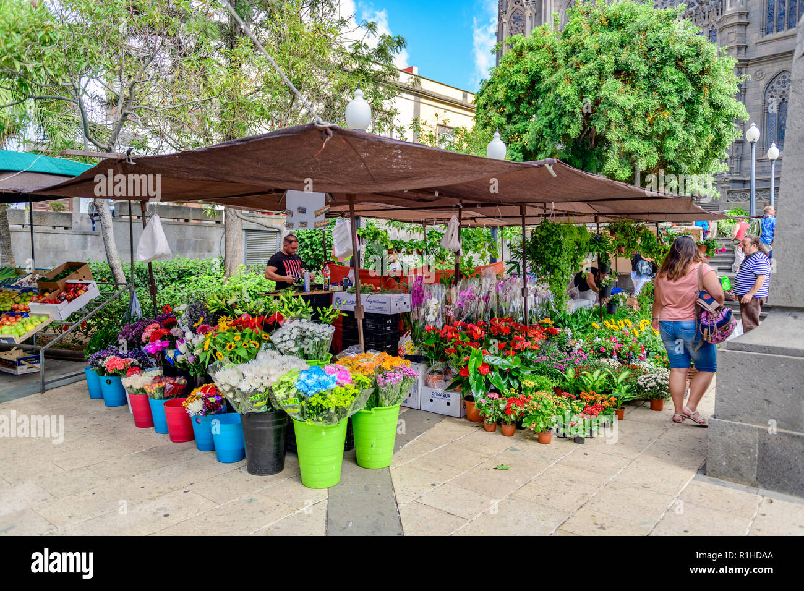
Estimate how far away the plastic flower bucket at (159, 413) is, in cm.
466.8
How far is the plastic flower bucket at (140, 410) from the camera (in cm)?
482.0
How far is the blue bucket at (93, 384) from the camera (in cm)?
579.3
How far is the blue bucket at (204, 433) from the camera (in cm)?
424.2
